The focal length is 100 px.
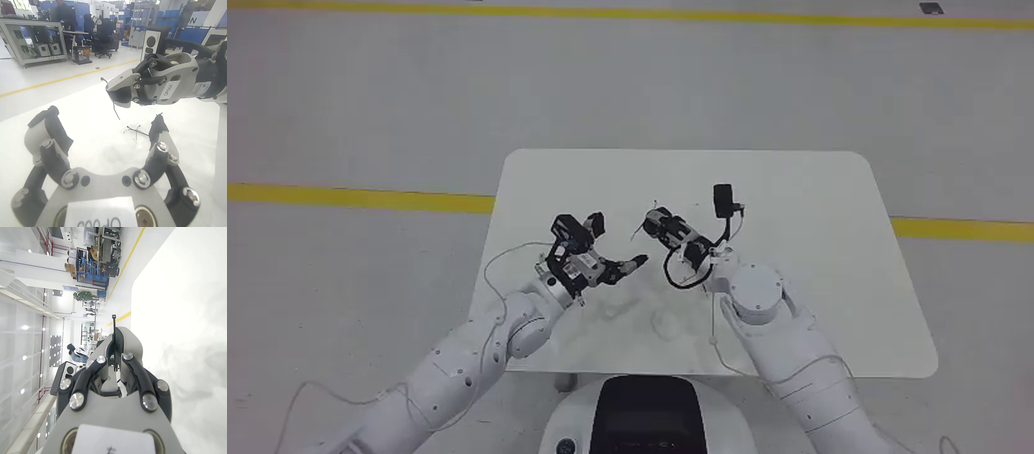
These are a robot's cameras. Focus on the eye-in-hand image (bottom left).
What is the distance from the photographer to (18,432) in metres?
4.63

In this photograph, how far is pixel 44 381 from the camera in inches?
246.07

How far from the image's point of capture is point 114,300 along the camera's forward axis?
3622 millimetres

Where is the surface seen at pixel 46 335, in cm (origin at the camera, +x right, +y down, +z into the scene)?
(-438.0, -38.9, 628.8)

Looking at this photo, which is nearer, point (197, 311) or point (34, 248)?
point (197, 311)

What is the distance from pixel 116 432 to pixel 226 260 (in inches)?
11.26

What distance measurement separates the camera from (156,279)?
329mm

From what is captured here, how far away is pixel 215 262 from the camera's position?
6.59 inches

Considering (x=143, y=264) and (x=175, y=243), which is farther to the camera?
(x=143, y=264)

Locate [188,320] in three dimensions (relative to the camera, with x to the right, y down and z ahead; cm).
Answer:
(17.6, -4.8, 22.1)

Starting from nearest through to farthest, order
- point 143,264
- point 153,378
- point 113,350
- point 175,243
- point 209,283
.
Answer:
point 153,378 → point 113,350 → point 209,283 → point 175,243 → point 143,264

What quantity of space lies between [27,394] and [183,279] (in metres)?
7.41

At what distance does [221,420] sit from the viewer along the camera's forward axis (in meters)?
0.17

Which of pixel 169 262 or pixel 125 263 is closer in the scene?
pixel 169 262

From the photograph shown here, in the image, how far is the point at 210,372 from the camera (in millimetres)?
182

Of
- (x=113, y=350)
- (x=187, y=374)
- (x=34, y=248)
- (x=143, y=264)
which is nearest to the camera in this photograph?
(x=113, y=350)

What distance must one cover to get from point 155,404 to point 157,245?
6.602 feet

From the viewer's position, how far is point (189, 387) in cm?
22.1

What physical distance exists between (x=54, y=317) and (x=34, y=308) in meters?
1.25

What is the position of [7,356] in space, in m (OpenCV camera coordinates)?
(-4.407, 0.654, 4.110)

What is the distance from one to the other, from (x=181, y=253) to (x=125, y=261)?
3016 millimetres

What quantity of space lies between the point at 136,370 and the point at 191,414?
0.804ft

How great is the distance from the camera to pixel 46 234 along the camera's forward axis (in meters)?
4.92
